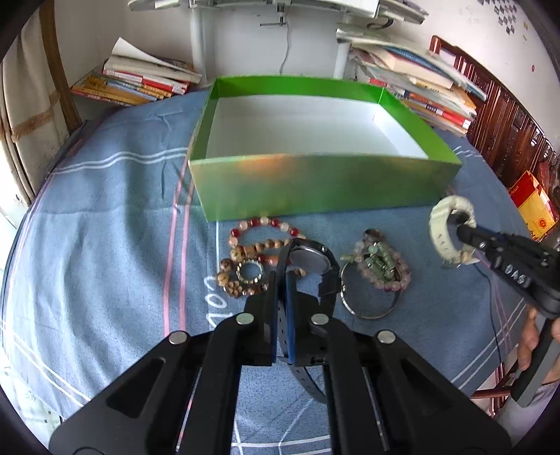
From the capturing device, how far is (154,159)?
0.25 m

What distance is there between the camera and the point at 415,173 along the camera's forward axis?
0.576 feet

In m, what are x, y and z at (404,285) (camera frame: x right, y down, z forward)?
(0.106, 0.054, 0.156)

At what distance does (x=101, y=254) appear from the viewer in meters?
0.17

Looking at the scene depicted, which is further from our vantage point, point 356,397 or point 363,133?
point 363,133

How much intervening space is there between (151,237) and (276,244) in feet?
0.40

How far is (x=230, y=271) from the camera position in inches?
6.72

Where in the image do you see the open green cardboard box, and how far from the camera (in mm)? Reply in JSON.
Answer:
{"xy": [321, 186], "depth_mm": 176}

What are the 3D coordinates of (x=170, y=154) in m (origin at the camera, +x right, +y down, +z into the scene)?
(-0.147, -0.092, 0.255)

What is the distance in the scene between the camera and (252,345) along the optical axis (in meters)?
0.07

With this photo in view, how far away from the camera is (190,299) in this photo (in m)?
0.15

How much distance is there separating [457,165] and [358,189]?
0.425 ft

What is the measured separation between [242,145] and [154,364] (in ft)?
0.85

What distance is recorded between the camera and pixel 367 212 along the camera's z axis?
8.51 inches

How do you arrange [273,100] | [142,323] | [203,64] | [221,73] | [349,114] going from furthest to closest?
[221,73]
[203,64]
[349,114]
[273,100]
[142,323]

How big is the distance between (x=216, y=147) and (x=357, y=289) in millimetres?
224

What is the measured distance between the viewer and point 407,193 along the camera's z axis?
20.1cm

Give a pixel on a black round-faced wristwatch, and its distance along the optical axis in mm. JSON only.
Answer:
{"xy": [309, 260], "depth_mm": 148}

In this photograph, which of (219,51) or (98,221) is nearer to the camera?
(98,221)
